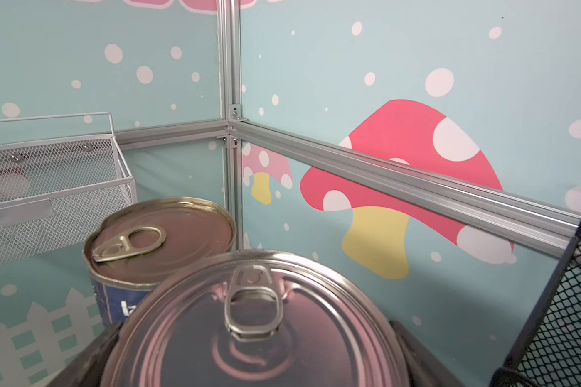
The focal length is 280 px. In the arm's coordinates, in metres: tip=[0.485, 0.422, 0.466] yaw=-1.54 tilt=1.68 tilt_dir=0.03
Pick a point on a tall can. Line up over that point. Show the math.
Tall can: pixel (152, 238)
Spot straight below the gripper: (252, 342)
Gap right in the image ≈ -0.050 m
Gap up in the image ≈ 0.054 m
Image right, in the arm's axes = (cos(yaw), sin(yaw)) = (cos(-1.54), sin(-1.54)) = (0.031, -1.000)
Image up, in the arm's axes = (-sin(yaw), cos(yaw)) = (1.000, 0.031)
Move = gap right × image right + gap up × image up = -0.050 × (0.031, -1.000) + 0.054 × (1.000, 0.031) = (0.052, 0.052) m
Target = tip + move = (0.485, 0.422) + (0.052, 0.052) = (0.537, 0.474) m
Distance to move = √(0.052² + 0.052²) = 0.074 m
Lined up before moving (within 0.02 m)? 0.074 ≥ 0.02, so no
